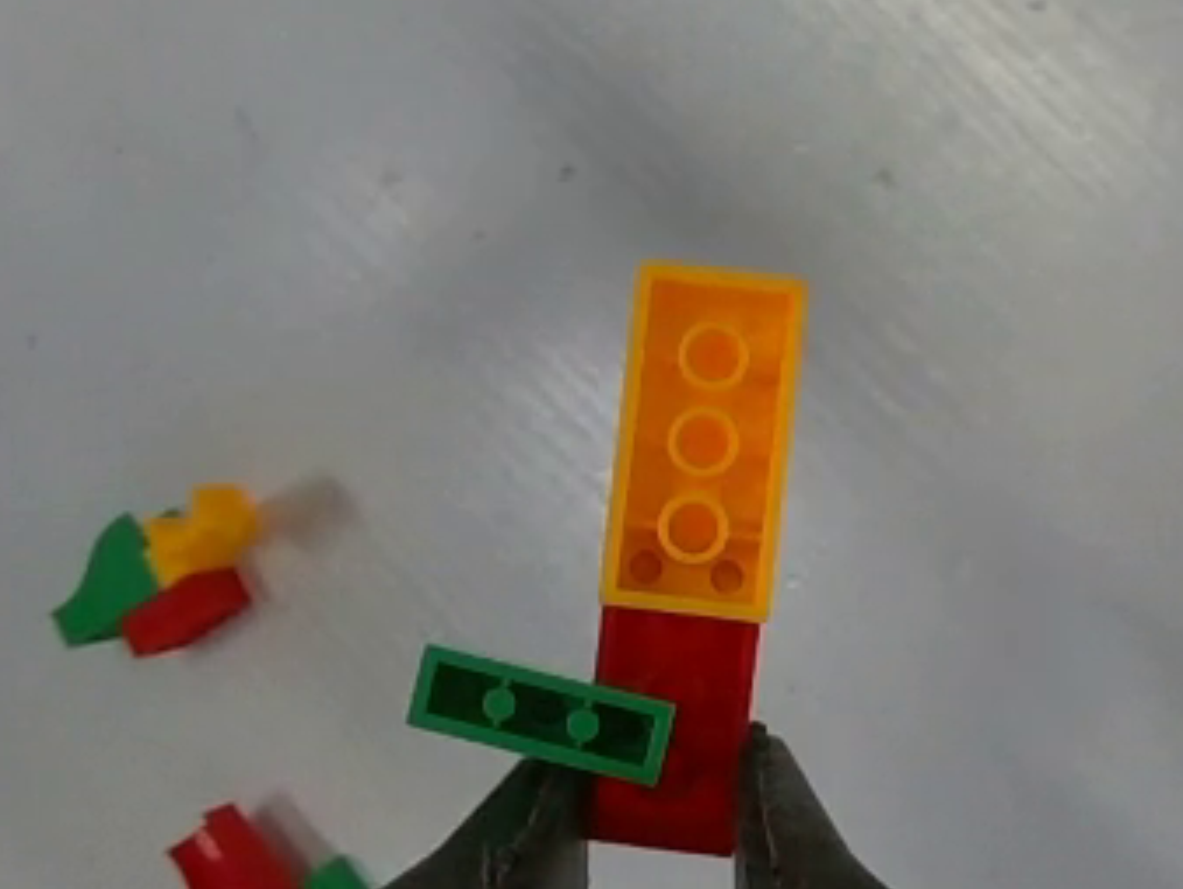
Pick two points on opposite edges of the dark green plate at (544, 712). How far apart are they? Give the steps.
Real size ≈ 2.3 cm
Edges: (418, 686), (666, 746)
Size in the image = √((666 - 418)² + (746 - 686)²) = 255 px
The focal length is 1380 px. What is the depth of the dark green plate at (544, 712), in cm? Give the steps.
Depth = focal length × real size / size in the image = 1380 × 2.3 / 255 = 12.4 cm
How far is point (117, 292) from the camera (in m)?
0.311
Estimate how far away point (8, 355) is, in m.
0.325
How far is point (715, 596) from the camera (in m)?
0.128
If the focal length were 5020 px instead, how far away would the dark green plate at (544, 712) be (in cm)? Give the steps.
Depth = focal length × real size / size in the image = 5020 × 2.3 / 255 = 45.3 cm
